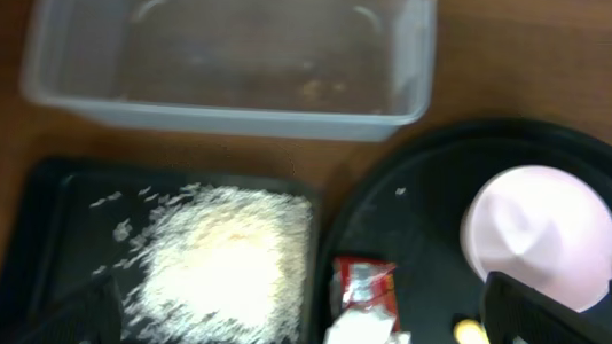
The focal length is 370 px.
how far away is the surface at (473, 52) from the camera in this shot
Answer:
396 millimeters.
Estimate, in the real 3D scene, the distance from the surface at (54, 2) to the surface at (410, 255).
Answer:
386 millimeters.
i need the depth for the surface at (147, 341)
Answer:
342 millimeters.
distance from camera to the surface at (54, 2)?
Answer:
310 millimeters.
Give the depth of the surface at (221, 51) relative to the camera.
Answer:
400 millimeters.
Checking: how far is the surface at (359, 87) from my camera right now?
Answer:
387 millimeters.
